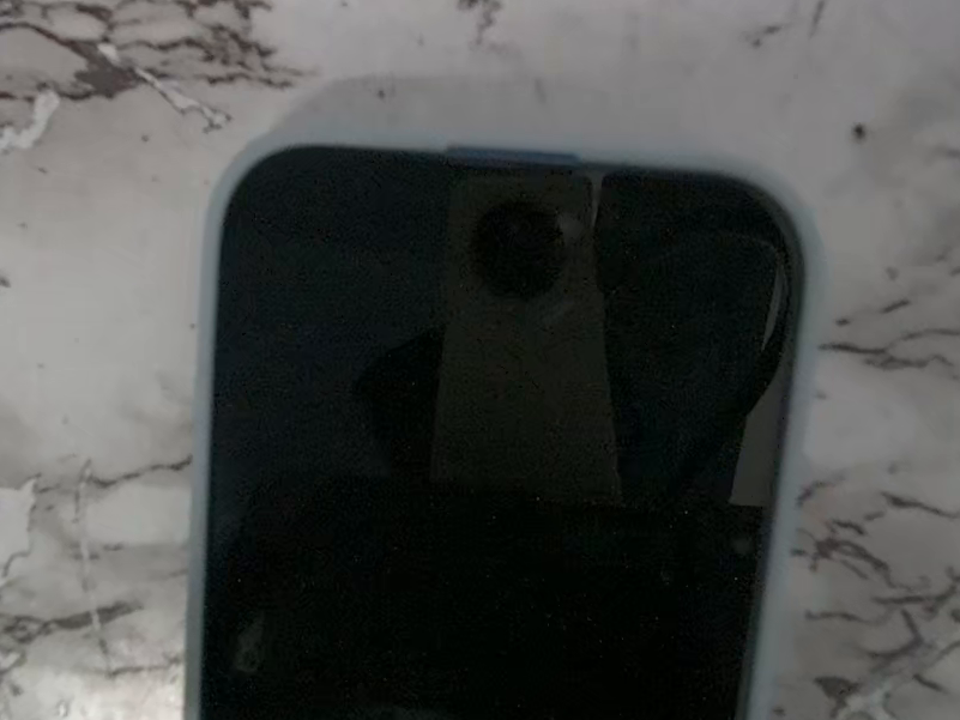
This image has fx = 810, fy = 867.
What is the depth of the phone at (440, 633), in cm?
10.3
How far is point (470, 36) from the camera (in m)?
0.103
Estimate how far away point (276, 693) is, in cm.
10.5
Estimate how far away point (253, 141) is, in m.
0.108
